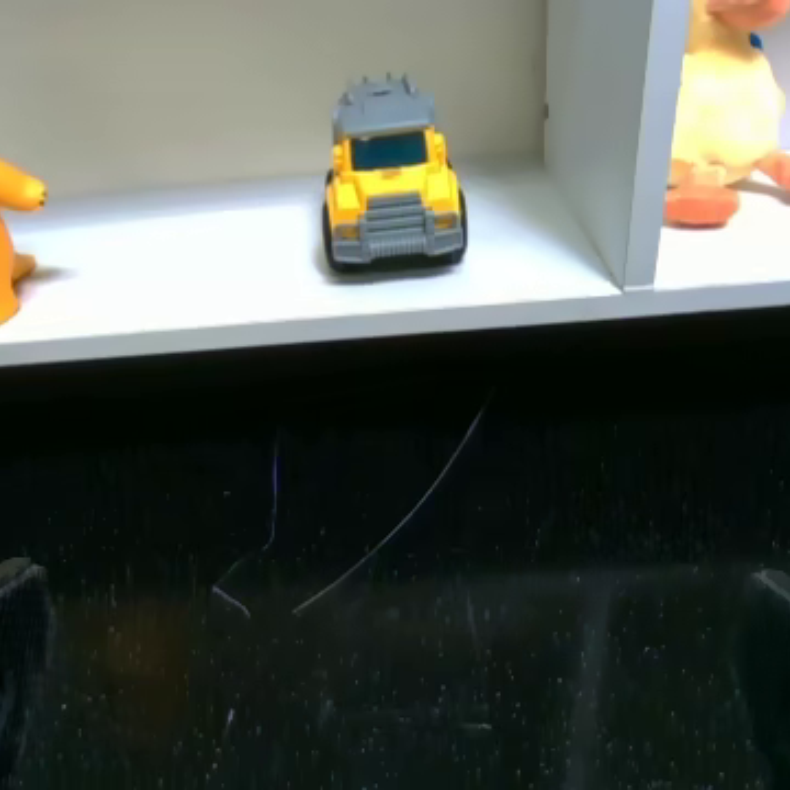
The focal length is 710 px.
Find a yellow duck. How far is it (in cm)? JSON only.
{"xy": [731, 97], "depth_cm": 33.3}
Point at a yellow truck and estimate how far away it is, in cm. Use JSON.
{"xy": [396, 200], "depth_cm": 29.6}
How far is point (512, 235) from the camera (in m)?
0.349
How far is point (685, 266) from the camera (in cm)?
30.1
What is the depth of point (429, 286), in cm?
31.2
